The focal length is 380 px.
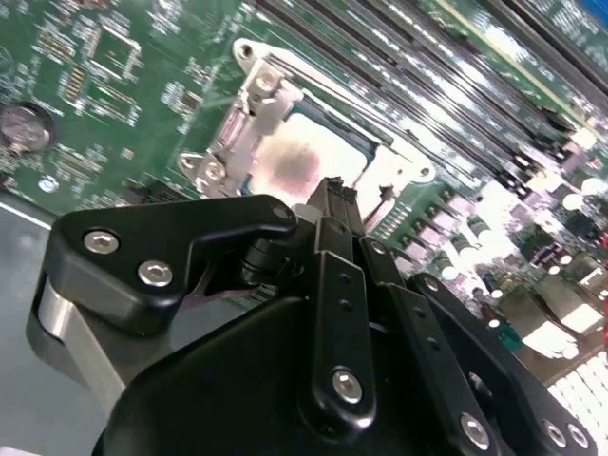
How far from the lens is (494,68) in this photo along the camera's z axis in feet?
0.49

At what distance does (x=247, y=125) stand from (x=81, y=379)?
0.11 meters

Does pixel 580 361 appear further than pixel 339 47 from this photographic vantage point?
Yes

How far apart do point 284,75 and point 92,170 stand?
3.99 inches

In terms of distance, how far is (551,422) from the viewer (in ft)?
0.28

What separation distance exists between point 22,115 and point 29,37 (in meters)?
0.03

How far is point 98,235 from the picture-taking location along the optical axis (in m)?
0.07

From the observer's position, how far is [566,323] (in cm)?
18.4

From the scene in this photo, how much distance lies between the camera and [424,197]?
0.592 feet

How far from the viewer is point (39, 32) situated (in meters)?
0.15

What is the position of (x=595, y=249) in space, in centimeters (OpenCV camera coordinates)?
(14.9, 1.2, 18.9)

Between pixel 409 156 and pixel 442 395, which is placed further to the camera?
pixel 409 156

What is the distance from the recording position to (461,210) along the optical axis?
177 millimetres

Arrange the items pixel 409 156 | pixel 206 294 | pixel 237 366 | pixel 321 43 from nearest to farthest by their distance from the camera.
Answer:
pixel 237 366, pixel 206 294, pixel 321 43, pixel 409 156

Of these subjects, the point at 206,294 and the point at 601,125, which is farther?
the point at 601,125

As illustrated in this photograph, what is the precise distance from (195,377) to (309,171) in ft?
0.39

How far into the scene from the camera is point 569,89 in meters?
0.15

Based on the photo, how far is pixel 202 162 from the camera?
0.552 ft

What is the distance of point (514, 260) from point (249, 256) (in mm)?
156

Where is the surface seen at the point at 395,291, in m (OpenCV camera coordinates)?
(0.025, 0.018, 0.100)

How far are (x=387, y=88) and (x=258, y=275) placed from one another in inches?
3.74

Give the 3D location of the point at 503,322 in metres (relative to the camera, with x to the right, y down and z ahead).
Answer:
(0.118, 0.057, 0.218)

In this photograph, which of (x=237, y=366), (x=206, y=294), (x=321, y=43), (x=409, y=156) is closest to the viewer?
(x=237, y=366)
